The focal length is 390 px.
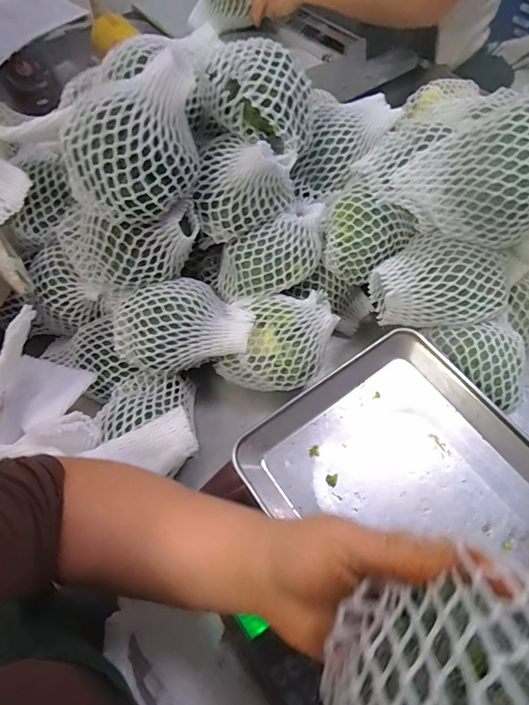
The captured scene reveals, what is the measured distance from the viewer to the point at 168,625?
390mm

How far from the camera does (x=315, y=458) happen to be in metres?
0.377

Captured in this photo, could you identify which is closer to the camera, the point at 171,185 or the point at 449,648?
the point at 449,648

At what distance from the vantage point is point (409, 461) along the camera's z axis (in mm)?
376

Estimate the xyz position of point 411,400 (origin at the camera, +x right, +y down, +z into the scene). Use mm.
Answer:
(151, 49, 404)

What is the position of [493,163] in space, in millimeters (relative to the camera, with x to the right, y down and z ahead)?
(226, -187, 389)

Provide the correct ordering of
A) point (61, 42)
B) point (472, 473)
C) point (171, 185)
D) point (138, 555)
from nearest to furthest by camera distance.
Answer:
point (138, 555) < point (472, 473) < point (171, 185) < point (61, 42)

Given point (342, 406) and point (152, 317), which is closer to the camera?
point (342, 406)

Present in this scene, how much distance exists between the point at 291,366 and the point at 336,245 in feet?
0.540

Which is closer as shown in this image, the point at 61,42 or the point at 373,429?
the point at 373,429

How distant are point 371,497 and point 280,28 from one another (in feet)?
3.096

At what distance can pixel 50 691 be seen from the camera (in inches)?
7.47

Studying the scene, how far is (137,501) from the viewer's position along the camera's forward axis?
295 mm

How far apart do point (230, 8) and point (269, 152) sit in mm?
597

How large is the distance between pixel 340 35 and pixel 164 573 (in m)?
0.976

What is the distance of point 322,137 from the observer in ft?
1.621

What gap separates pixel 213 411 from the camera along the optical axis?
1.833 ft

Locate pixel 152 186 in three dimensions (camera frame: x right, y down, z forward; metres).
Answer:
(-0.112, -0.167, 0.394)

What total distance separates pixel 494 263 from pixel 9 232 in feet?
1.978

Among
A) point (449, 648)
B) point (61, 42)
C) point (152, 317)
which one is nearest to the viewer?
point (449, 648)

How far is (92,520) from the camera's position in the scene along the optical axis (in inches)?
11.26

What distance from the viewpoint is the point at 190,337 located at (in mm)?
465

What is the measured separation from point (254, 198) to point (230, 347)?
174 millimetres
